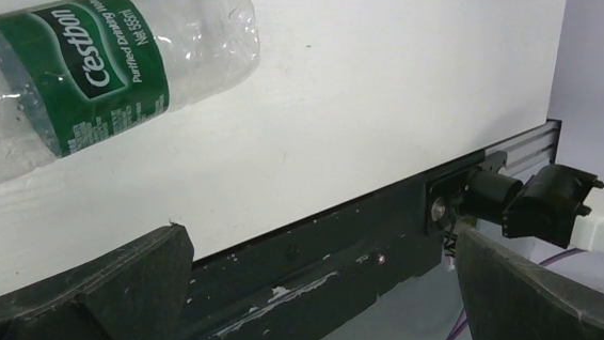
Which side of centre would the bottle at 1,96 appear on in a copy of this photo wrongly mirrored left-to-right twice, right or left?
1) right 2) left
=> 2
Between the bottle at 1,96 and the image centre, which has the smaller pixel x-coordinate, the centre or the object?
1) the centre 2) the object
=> 2
